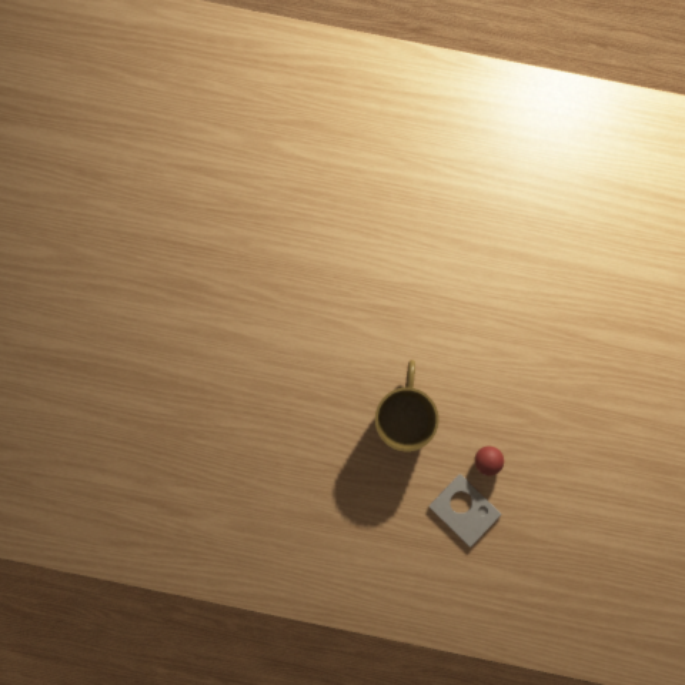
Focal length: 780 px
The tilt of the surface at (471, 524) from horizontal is 0 deg.
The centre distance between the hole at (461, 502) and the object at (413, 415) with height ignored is 146 millimeters.
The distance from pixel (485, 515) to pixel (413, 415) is 178 millimeters.
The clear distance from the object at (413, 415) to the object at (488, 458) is 72 millimeters.
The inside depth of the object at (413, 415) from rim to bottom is 67 millimeters.
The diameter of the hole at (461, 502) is 33 millimeters.
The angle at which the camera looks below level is 84 deg.
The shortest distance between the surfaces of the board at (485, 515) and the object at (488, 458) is 23 millimeters.
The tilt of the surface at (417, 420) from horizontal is 0 deg.
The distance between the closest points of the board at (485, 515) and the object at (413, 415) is 74 millimeters.
